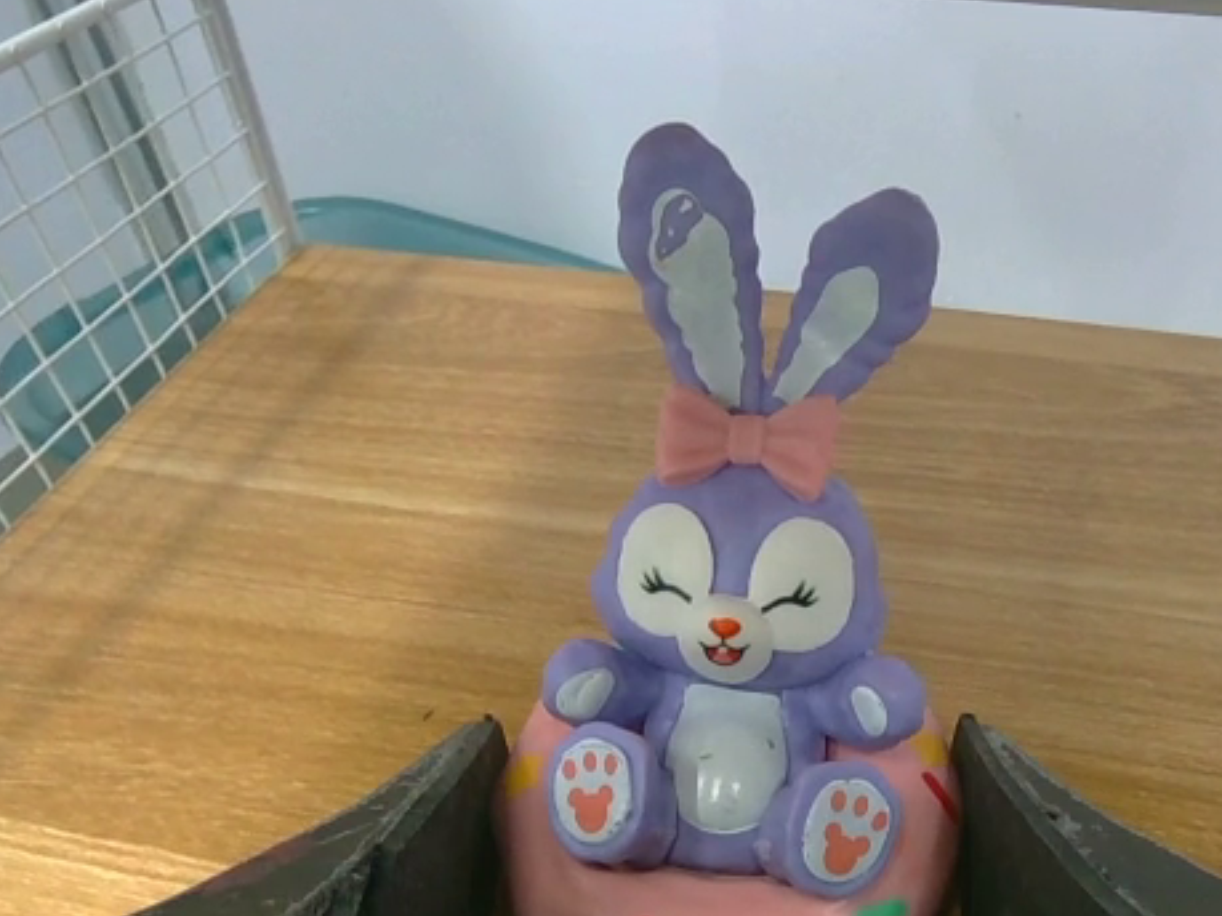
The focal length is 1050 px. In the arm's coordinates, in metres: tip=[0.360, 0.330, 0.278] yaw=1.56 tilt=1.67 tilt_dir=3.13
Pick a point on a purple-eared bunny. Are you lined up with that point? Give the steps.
Purple-eared bunny: at (722, 627)
Going straight down, the gripper lands at: (735, 746)
Offset right in the image: about -0.001 m
Offset up in the image: about -0.004 m
Image right, in the arm's axes = (cos(yaw), sin(yaw)) = (cos(1.56), sin(1.56)) = (0.011, 1.000)
Image up, in the arm's axes = (-sin(yaw), cos(yaw)) = (-1.000, 0.011)
Move = offset right * image right + offset up * image up = -0.001 * (0.011, 1.000) + (-0.004) * (-1.000, 0.011) = (0.004, -0.001) m
New position = tip + move = (0.360, 0.330) + (0.004, -0.001) = (0.364, 0.329) m
Length of the move = sqrt(0.004^2 + (-0.001)^2) = 0.004 m
Lined up (within 0.02 m)? 0.004 < 0.02, so yes
